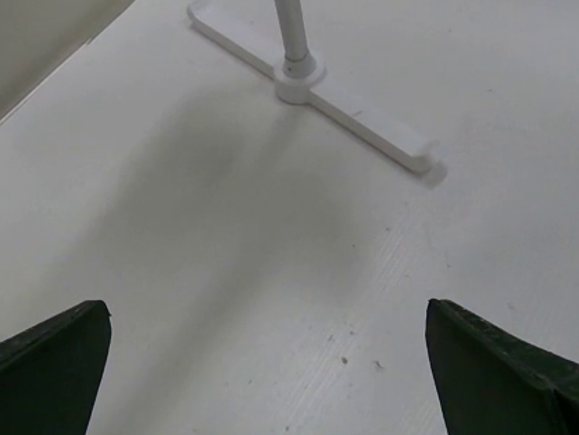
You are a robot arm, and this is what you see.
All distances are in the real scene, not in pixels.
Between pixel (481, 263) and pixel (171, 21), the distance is 19.0 inches.
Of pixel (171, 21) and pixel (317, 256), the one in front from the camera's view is pixel (317, 256).
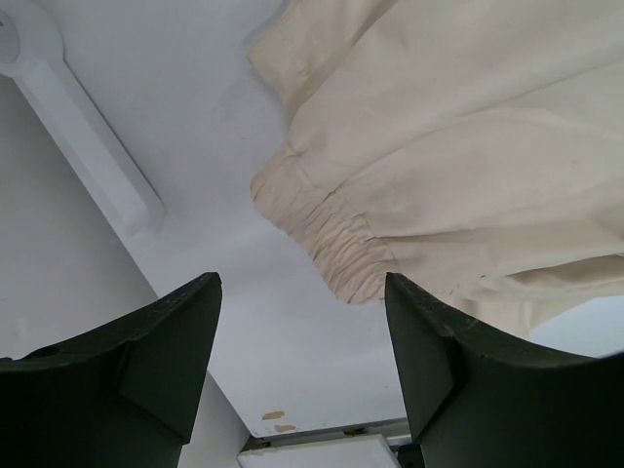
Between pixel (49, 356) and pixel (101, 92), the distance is 12.1 inches.
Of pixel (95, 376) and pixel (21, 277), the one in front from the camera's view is pixel (95, 376).
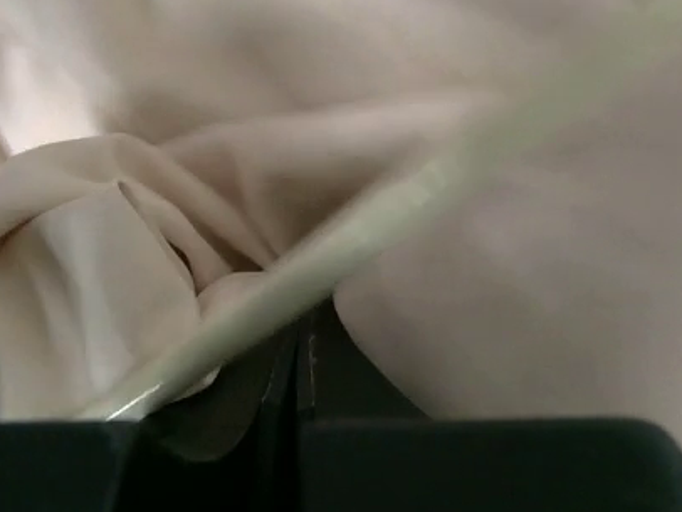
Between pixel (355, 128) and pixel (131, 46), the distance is 3.1 inches.
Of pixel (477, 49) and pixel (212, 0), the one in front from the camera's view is pixel (477, 49).
